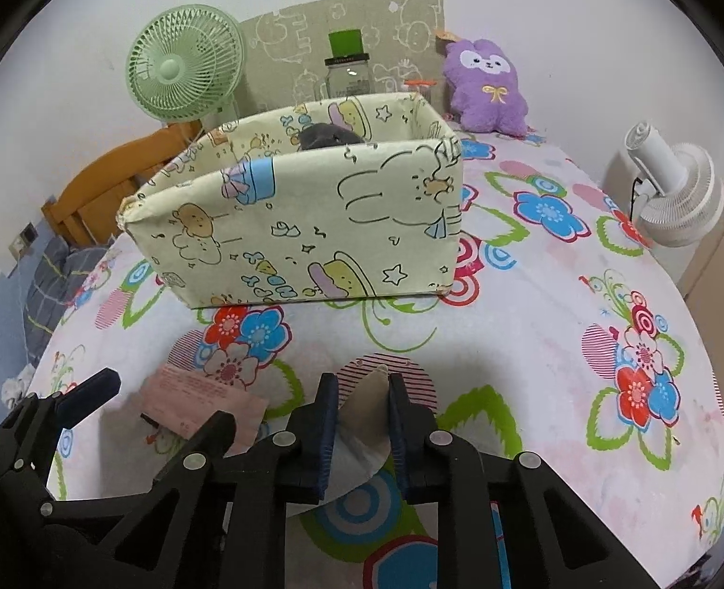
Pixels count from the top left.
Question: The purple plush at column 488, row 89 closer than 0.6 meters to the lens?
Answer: yes

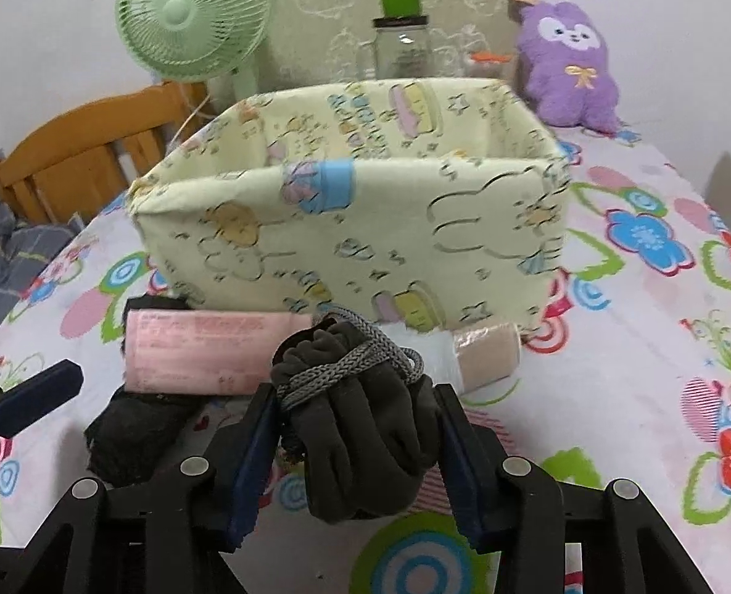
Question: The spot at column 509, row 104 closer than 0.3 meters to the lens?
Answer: yes

